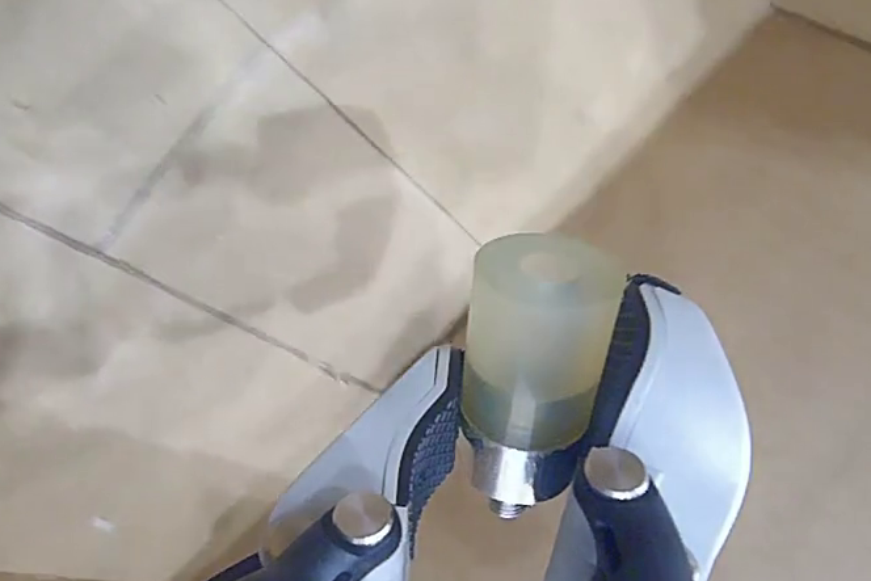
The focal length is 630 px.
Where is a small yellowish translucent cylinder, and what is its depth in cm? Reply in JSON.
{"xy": [535, 337], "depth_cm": 9.9}
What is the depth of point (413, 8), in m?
0.147
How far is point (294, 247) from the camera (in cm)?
17.2
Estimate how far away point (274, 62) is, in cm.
14.0
